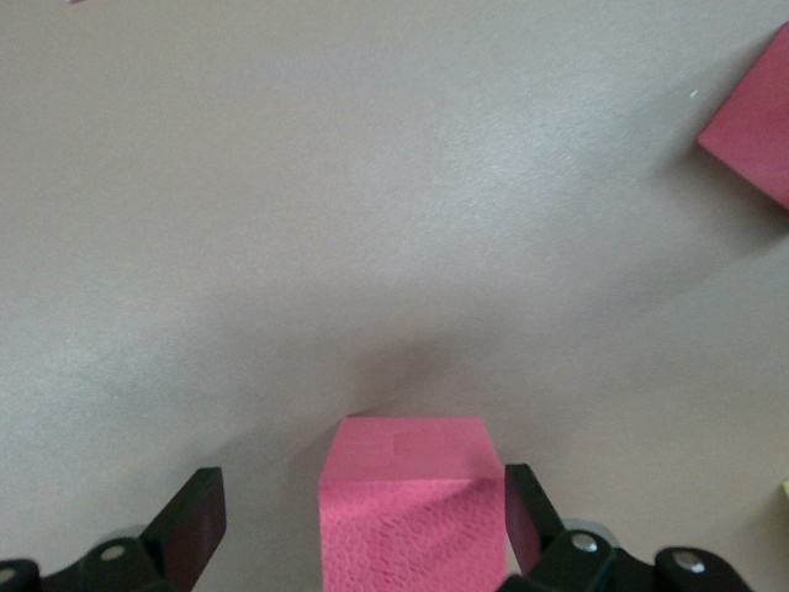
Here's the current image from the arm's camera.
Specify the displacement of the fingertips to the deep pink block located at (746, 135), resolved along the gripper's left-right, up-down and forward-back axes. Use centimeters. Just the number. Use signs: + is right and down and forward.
(14.3, -11.9, 2.7)
